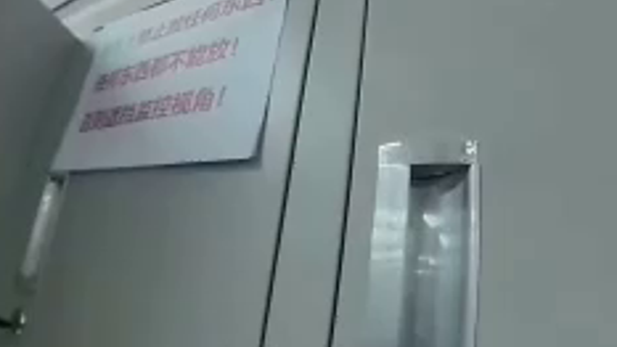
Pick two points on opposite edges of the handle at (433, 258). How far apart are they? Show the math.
Real span ≈ 4.0 cm
Endpoints: (372, 255), (477, 261)
Span in pixels = sqrt((477 - 372)^2 + (261 - 255)^2) = 105 px
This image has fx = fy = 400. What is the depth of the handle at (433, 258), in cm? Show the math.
Depth = focal length * real span / span in pixels = 400 * 4.0 / 105 = 15.2 cm
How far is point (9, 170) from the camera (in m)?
0.303
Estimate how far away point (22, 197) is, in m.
0.309
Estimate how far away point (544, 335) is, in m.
0.116
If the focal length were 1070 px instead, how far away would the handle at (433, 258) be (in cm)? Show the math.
Depth = focal length * real span / span in pixels = 1070 * 4.0 / 105 = 40.8 cm
